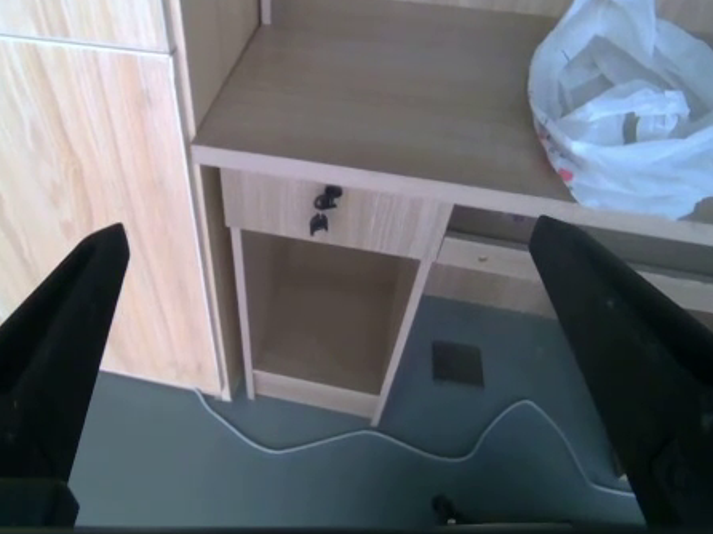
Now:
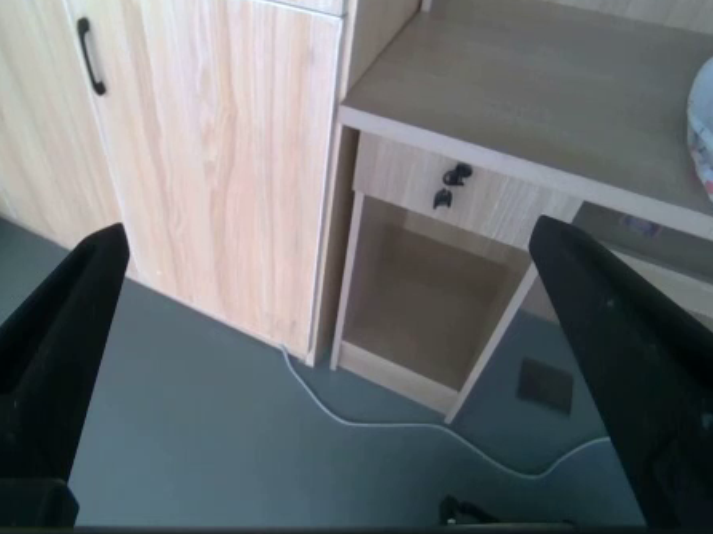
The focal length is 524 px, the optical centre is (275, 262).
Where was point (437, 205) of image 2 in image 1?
[314, 230]
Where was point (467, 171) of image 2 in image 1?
[337, 193]
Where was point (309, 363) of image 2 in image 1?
[226, 398]
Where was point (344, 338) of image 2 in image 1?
[255, 367]
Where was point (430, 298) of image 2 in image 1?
[334, 304]
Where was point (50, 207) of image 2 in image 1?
out of view
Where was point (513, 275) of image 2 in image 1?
[406, 276]
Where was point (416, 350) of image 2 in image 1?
[329, 363]
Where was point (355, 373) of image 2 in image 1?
[275, 397]
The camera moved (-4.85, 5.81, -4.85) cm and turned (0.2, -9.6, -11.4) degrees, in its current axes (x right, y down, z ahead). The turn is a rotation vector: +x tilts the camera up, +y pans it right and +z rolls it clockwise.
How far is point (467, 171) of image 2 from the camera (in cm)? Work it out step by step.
In image 1: (337, 193)
Lens distortion: small
Corrected for the turn = (337, 193) rotated by (-0.2, 9.6, 11.4) degrees = (441, 215)
Parallax in y = 215 - 171 = 44 px
Pixels from centre = 215 - 262 = -47 px
Depth = (focal length × move down - pixels from centre × move ahead) / parallax = (524 × 5.81 - (-47) × (-4.85)) / 44 = (3044.44 - 227.95) / 44 = 2816.49 / 44 = 64.0 cm
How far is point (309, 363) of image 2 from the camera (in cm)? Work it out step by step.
In image 1: (226, 398)
Lens distortion: small
Corrected for the turn = (226, 398) rotated by (-0.2, 9.6, 11.4) degrees = (287, 396)
Parallax in y = 396 - 363 = 33 px
Pixels from centre = 396 - 262 = 134 px
Depth = (focal length × move down - pixels from centre × move ahead) / parallax = (524 × 5.81 - 134 × (-4.85)) / 33 = (3044.44 - (-649.9)) / 33 = 3694.34 / 33 = 111.9 cm
